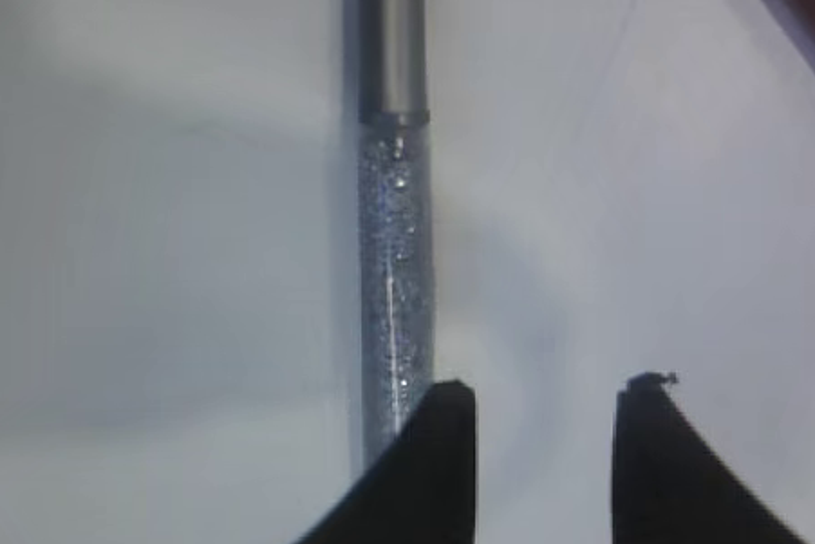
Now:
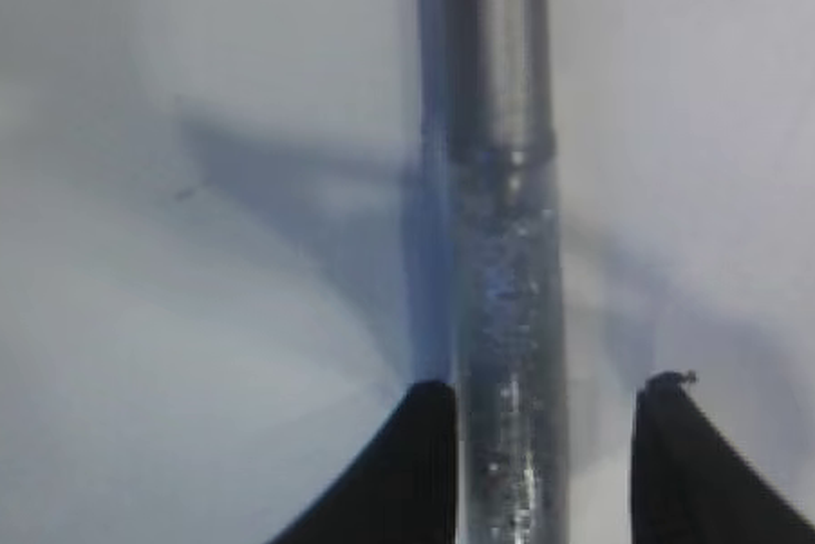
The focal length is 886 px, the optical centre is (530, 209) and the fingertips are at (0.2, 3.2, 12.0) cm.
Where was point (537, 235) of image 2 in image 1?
[416, 174]
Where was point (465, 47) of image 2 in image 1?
[371, 49]
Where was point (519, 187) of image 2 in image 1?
[403, 143]
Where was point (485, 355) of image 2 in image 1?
[377, 255]
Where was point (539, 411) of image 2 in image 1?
[415, 296]
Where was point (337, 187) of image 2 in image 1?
[283, 135]
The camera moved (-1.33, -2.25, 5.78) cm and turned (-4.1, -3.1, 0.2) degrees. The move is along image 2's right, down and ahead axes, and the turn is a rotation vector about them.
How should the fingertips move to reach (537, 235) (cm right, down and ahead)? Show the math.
In image 1: (416, 174)
Lens distortion: small
Corrected for the turn = (416, 174) rotated by (4.1, 3.1, -0.2) degrees = (464, 111)
Parallax in y = 111 - 235 = -124 px
Pixels from centre = 111 - 209 = -98 px
Depth = (focal length · move down - pixels from centre · move ahead) / parallax = (886 · (-2.25) - (-98) · 5.78) / (-124) = (-1993.5 - (-566.44)) / (-124) = -1427.06 / (-124) = 11.5 cm
Right of the camera = (x - centre x) · depth / focal length = (537 - 530) · 11.5 / 886 = 0.1 cm
Down from the camera = (y - centre y) · depth / focal length = (235 - 209) · 11.5 / 886 = 0.3 cm
From the fingertips = (right, down, depth) - fingertips = (0.1, 0.3, 11.5) - (0.2, 3.2, 12.0) = (-0.1, -2.9, -0.5) cm
Between the fingers? no
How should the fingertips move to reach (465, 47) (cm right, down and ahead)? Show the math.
In image 1: (371, 49)
Lens distortion: small
Corrected for the turn = (371, 49) rotated by (4.1, 3.1, -0.2) degrees = (417, -15)
Parallax in y = -15 - 47 = -62 px
Pixels from centre = -15 - 209 = -224 px
Depth = (focal length · move down - pixels from centre · move ahead) / parallax = (886 · (-2.25) - (-224) · 5.78) / (-62) = (-1993.5 - (-1294.72)) / (-62) = -698.78 / (-62) = 11.3 cm
Right of the camera = (x - centre x) · depth / focal length = (465 - 530) · 11.3 / 886 = -0.8 cm
Down from the camera = (y - centre y) · depth / focal length = (47 - 209) · 11.3 / 886 = -2.1 cm
From the fingertips = (right, down, depth) - fingertips = (-0.8, -2.1, 11.3) - (0.2, 3.2, 12.0) = (-1.0, -5.3, -0.7) cm
Between the fingers? no
